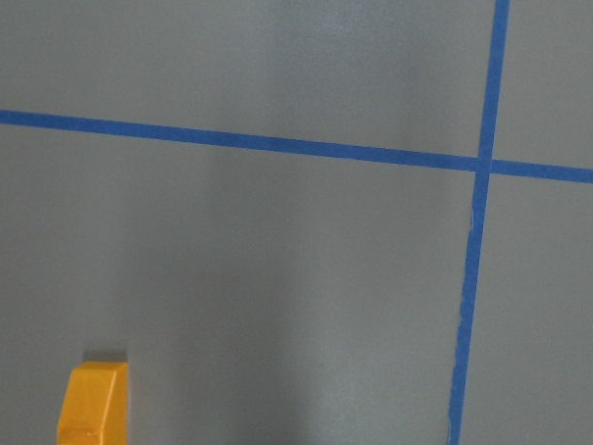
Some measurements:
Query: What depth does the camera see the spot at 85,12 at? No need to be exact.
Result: 0.33 m
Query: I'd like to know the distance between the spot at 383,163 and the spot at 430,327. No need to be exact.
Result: 0.12 m
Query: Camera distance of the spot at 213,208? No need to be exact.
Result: 0.33 m
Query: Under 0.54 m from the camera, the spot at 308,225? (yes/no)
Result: yes
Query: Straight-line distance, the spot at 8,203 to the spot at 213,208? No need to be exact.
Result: 0.15 m
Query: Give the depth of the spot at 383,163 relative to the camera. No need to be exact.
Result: 0.32 m
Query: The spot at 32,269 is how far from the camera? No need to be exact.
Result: 0.33 m
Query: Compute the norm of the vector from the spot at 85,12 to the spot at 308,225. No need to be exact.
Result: 0.22 m
